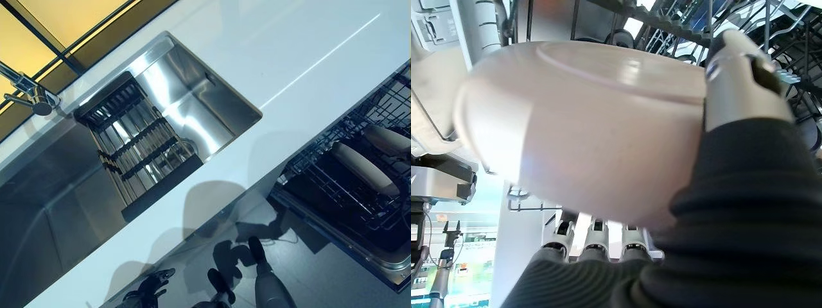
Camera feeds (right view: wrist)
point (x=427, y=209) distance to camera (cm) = 144
